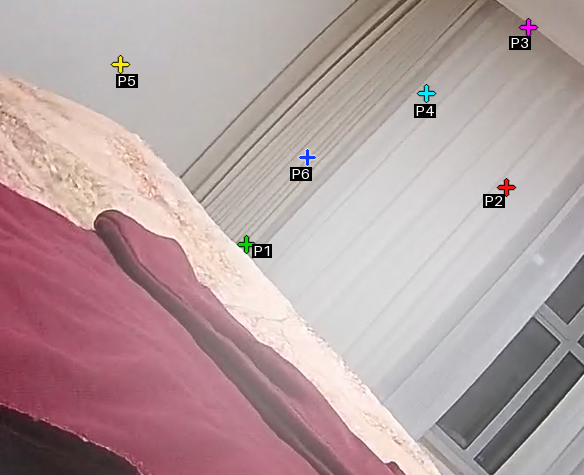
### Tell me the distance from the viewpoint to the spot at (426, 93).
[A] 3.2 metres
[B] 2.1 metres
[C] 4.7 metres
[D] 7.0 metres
A

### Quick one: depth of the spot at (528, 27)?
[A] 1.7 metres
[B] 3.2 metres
B

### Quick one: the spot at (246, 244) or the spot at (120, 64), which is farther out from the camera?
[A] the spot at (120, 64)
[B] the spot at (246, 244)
B

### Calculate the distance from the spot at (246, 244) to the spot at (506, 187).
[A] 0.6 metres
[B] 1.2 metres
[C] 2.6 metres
B

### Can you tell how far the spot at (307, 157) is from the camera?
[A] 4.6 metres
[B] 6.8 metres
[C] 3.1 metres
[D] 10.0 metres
C

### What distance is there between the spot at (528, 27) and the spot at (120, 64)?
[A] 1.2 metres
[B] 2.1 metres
B

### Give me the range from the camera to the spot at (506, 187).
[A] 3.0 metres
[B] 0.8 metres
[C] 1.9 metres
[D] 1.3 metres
A

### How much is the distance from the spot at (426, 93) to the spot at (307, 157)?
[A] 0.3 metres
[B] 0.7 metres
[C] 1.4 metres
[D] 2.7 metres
B

